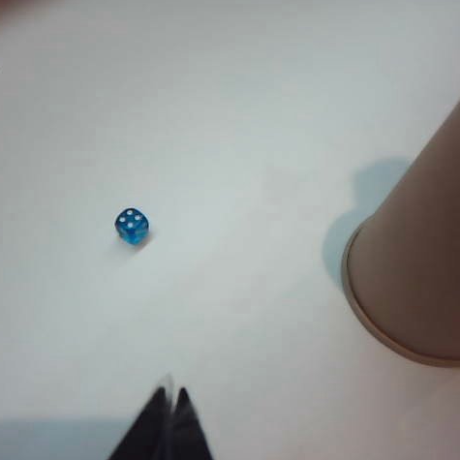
[INFO] fingertips → the blue die: 115 mm
